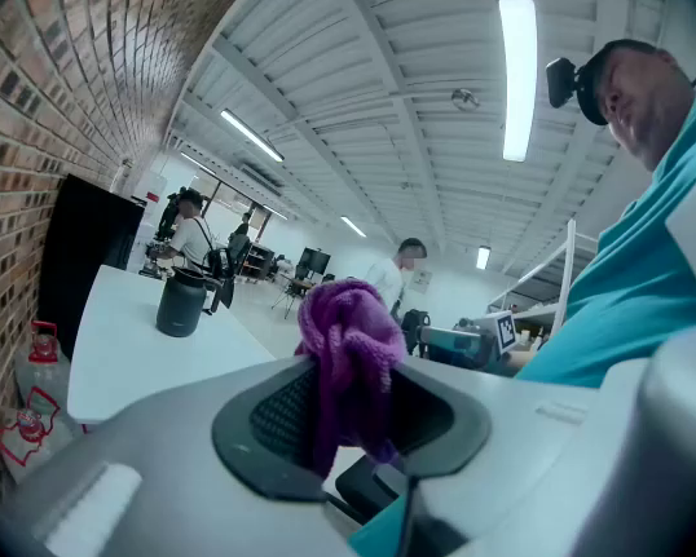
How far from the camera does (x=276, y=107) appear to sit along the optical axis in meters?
1.853

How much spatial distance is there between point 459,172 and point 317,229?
4.070m

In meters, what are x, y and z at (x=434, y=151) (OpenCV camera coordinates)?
(1.079, -1.543, 2.019)

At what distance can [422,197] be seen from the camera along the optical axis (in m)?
3.132

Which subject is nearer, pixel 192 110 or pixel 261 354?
pixel 261 354

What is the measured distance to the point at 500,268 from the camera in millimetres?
4232

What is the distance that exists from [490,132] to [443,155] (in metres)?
0.688

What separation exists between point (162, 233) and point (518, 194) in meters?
7.265

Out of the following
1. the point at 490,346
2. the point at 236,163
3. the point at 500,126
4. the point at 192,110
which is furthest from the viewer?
the point at 236,163

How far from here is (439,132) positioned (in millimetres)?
1699

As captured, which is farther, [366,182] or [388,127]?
[366,182]

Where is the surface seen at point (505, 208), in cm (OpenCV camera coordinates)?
(236.2, -99.3, 237.0)

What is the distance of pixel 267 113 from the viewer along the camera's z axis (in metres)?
2.240

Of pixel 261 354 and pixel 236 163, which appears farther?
pixel 236 163

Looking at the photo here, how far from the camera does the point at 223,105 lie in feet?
7.181

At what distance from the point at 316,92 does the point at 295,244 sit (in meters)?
4.107

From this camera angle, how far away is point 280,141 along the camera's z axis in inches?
115.82

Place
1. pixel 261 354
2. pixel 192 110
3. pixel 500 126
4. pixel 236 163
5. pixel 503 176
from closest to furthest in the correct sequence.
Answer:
pixel 261 354
pixel 500 126
pixel 503 176
pixel 192 110
pixel 236 163

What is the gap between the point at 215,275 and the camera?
49.02 inches

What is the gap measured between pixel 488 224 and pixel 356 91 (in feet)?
9.728

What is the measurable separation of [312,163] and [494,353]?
402.7 centimetres

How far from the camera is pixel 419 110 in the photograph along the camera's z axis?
4.988 feet

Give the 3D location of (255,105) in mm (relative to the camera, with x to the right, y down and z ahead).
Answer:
(-1377, -2569, 2095)
